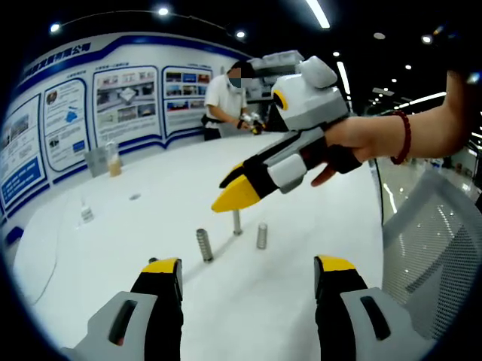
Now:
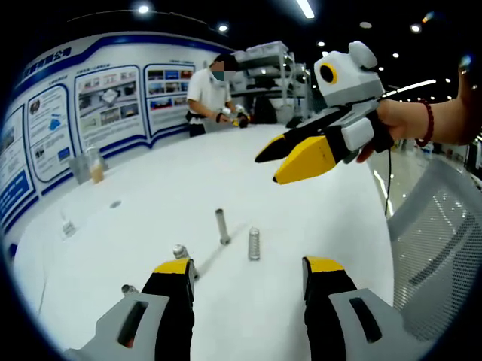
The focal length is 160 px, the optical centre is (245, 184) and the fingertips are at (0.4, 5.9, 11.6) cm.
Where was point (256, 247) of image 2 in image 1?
[264, 239]
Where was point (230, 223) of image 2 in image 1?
[242, 218]
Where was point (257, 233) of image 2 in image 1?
[265, 227]
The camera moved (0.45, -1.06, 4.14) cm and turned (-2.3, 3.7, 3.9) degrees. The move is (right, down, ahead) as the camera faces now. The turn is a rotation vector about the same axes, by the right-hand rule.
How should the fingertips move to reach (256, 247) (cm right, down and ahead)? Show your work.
In image 1: (264, 239)
Lens distortion: too large to triangulate
Depth ≈ 20.6 cm
Right of the camera ≈ 1.5 cm
Down from the camera ≈ 8.6 cm
Offset = (right, down, depth) - fingertips = (1.5, 8.6, 20.6) - (0.4, 5.9, 11.6) = (1.1, 2.7, 9.0) cm
Would closing now pinch that exact spot? no
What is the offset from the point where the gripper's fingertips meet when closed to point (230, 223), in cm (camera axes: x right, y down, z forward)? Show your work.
In image 1: (242, 218)
Lens distortion: too large to triangulate
Depth ≈ 26.5 cm
Right of the camera ≈ -2.6 cm
Down from the camera ≈ 6.7 cm
Offset = (right, down, depth) - fingertips = (-2.6, 6.7, 26.5) - (0.4, 5.9, 11.6) = (-3.0, 0.8, 14.9) cm
Would closing now pinch that exact spot? no
